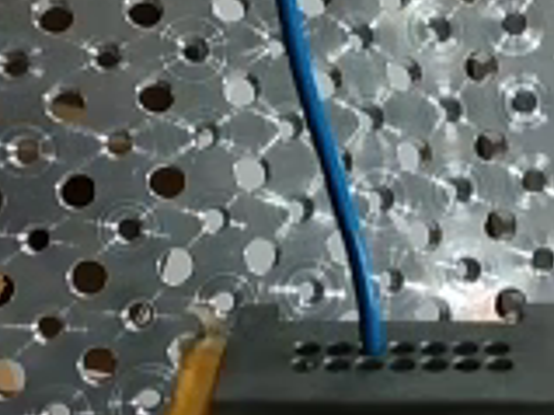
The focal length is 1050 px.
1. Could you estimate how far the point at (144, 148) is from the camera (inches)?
around 9.7 inches
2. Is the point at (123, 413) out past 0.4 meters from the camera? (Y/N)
N
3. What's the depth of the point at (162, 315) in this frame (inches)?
around 9.7 inches
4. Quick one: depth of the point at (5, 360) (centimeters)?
around 24.1 centimeters
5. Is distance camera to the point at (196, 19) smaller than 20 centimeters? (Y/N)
N
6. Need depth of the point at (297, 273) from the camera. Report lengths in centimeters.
around 25.0 centimeters
